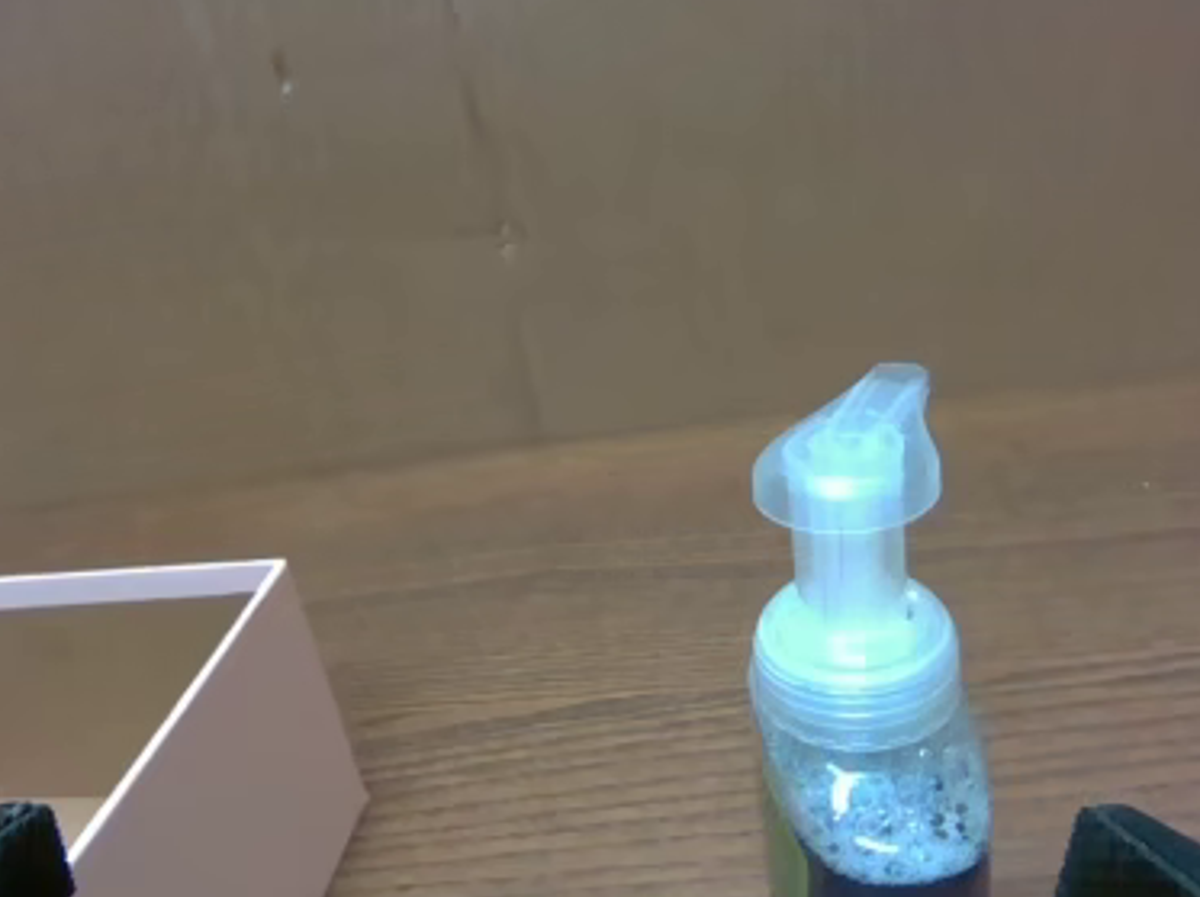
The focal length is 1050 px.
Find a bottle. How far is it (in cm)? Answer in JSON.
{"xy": [873, 757], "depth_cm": 20.3}
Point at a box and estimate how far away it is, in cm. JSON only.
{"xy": [110, 696], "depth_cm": 38.2}
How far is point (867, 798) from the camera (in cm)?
20.3
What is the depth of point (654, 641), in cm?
44.2
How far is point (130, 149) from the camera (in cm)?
58.5
